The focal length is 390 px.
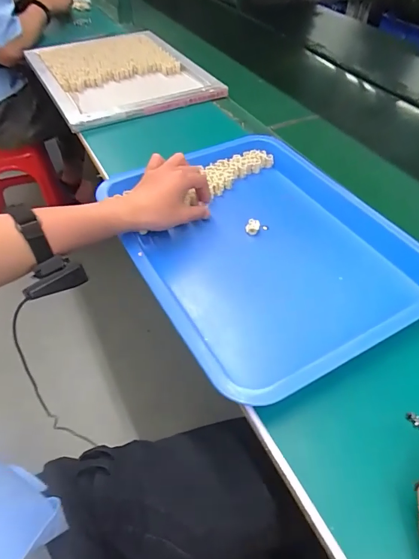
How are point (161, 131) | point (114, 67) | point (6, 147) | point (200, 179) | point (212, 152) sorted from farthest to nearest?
point (6, 147)
point (114, 67)
point (161, 131)
point (212, 152)
point (200, 179)

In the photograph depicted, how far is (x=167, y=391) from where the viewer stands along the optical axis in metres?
1.095

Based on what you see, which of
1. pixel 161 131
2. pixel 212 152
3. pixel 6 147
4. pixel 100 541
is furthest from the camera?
pixel 6 147

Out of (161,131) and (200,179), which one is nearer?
(200,179)

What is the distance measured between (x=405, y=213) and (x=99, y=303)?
2.496 ft

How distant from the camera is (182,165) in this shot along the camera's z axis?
1.802 feet

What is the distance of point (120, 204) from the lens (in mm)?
496

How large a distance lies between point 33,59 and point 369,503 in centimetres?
118.6

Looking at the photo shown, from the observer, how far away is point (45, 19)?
49.60 inches

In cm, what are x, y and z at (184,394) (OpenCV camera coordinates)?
(-7.0, 32.3, 109.0)

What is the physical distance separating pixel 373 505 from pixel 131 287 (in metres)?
0.761

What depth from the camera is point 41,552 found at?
1.279 feet

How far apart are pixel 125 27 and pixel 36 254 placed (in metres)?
1.208

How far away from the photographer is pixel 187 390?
1.088m

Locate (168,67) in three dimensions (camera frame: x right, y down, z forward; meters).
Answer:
(-0.109, -0.561, 1.025)

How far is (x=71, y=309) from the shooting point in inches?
41.69

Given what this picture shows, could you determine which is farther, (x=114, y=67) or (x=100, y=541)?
(x=114, y=67)

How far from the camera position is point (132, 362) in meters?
1.096

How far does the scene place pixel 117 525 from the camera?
42.5 centimetres

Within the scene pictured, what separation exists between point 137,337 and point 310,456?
74.1 cm

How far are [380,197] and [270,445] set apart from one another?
0.535 meters

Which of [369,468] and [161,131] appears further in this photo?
[161,131]

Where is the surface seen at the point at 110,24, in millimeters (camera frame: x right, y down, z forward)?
(-356, -919, 1391)
